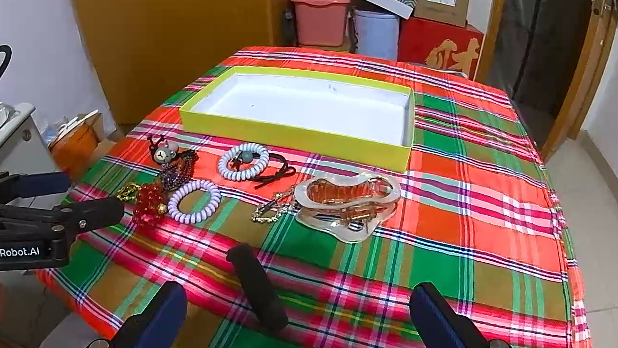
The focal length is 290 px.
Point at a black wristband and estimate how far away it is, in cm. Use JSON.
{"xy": [258, 288], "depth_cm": 16.1}
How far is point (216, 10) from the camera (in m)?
0.752
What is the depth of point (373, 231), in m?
0.238
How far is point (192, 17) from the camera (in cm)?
77.4
